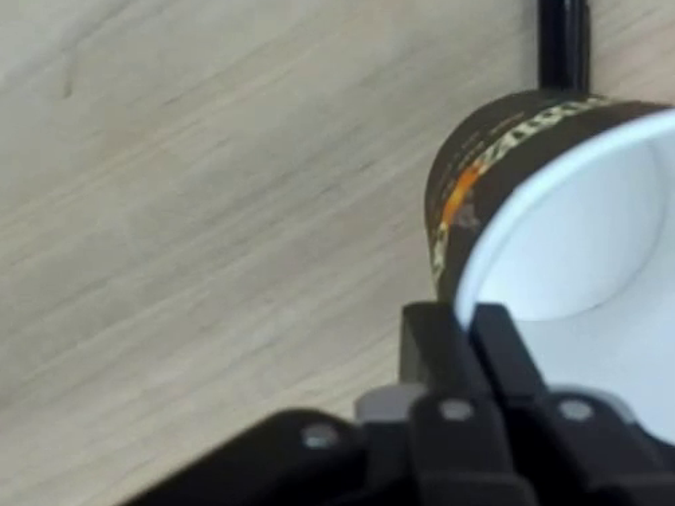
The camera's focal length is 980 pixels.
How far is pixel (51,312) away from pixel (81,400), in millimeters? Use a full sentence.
The actual distance between pixel (51,312) and pixel (81,400) is close to 34 millimeters.
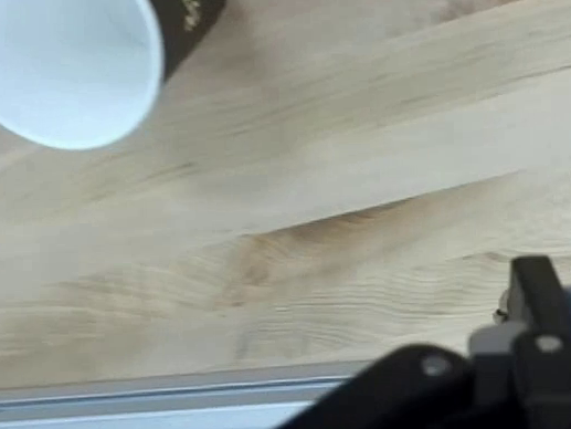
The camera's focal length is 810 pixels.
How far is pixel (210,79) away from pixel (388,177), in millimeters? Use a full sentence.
The actual distance between pixel (210,79) and pixel (388,177) is close to 105 millimeters.
